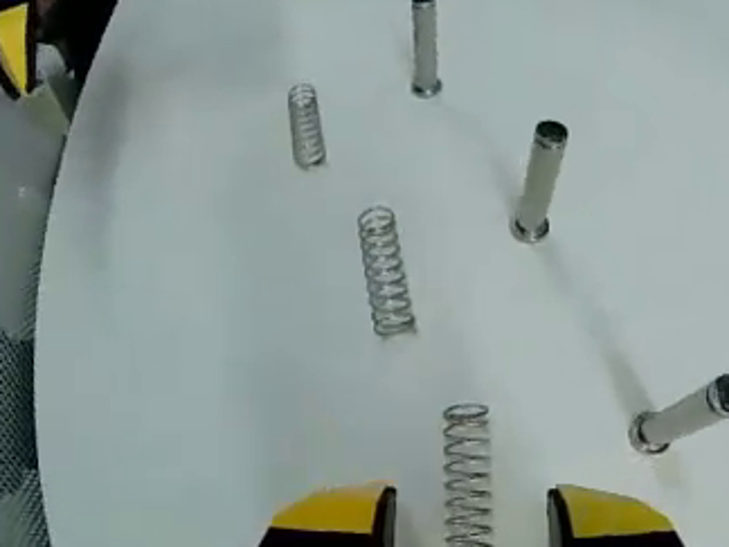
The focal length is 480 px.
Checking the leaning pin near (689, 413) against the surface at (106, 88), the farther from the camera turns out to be the surface at (106, 88).
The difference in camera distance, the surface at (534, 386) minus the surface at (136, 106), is -140 millimetres.
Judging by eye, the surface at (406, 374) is 173 millimetres from the camera.
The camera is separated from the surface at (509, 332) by 177 millimetres.
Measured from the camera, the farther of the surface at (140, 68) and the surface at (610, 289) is the surface at (140, 68).
